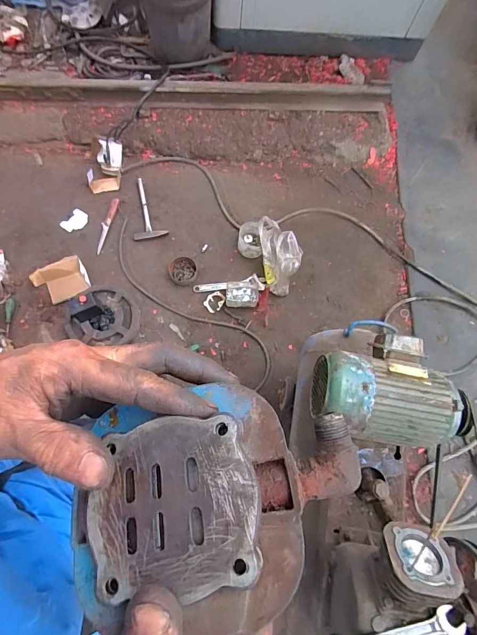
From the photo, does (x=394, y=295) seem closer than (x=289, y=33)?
Yes

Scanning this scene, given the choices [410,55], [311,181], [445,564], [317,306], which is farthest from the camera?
[410,55]

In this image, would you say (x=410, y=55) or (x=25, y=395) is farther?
(x=410, y=55)

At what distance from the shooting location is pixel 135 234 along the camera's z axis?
1.466 meters

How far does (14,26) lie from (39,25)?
0.341 ft

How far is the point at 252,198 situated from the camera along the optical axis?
1.588 meters

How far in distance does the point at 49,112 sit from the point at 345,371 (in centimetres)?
156.0

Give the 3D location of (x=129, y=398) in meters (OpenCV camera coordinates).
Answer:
(-0.058, 0.043, 0.199)

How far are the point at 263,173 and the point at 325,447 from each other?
156.0cm

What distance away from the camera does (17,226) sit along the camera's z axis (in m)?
1.463

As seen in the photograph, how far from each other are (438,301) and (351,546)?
3.598 feet

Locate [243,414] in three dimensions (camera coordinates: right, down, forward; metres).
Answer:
(0.003, 0.055, 0.213)

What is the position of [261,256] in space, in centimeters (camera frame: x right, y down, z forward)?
(9.0, -23.7, 145.3)

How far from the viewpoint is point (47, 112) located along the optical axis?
1.512 meters

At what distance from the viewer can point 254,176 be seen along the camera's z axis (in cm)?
159.8

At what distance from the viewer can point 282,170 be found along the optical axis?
1.602 m

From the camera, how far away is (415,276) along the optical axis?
152.9 cm

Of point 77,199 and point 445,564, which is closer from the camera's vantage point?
point 445,564

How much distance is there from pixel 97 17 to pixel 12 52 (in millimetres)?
405

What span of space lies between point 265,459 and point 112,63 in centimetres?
194.3

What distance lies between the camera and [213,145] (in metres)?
1.533

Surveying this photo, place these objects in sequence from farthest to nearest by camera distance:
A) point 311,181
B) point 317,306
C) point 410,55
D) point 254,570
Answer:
point 410,55, point 311,181, point 317,306, point 254,570

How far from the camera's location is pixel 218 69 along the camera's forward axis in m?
1.665
